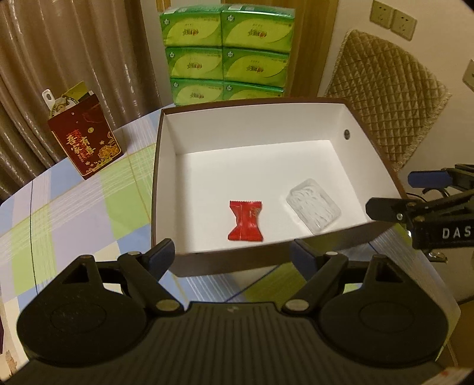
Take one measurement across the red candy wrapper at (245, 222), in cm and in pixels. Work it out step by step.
True size ≈ 6.8 cm
Edge pixels: (245, 241), (246, 200)
Size in pixels = √((246 − 245)² + (241 − 200)²) = 41 px
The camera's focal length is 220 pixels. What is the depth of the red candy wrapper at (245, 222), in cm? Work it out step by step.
Distance from the camera = focal length × true size ÷ size in pixels = 220 × 6.8 ÷ 41 = 36.5 cm
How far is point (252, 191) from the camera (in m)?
0.390
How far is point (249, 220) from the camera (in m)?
0.351
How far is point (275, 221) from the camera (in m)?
0.356
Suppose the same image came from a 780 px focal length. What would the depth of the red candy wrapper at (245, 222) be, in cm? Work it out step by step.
Distance from the camera = focal length × true size ÷ size in pixels = 780 × 6.8 ÷ 41 = 129.4 cm
